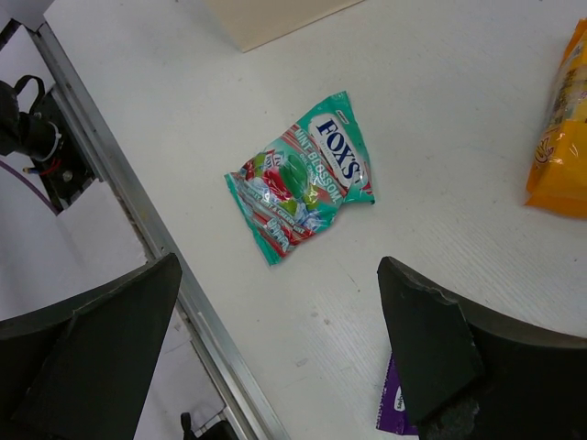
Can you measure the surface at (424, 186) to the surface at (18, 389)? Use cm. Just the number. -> 36.4
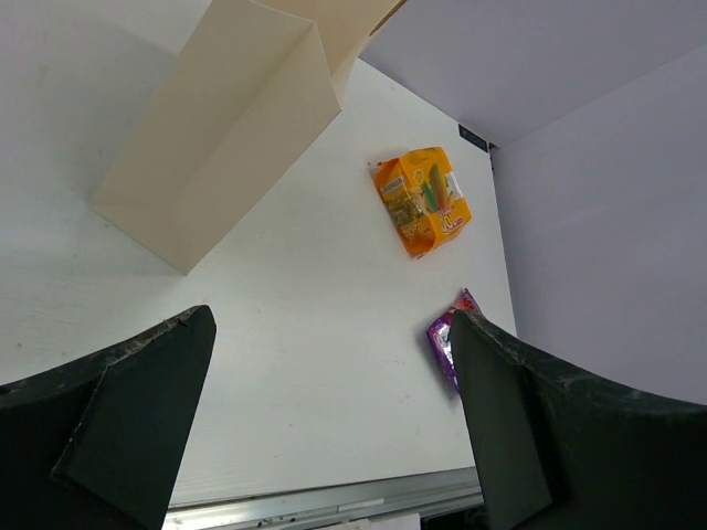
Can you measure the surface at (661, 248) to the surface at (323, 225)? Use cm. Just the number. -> 60.4
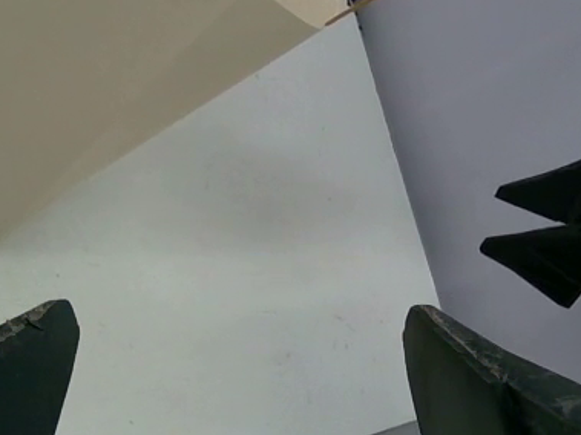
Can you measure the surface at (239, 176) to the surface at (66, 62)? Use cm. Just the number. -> 38.6
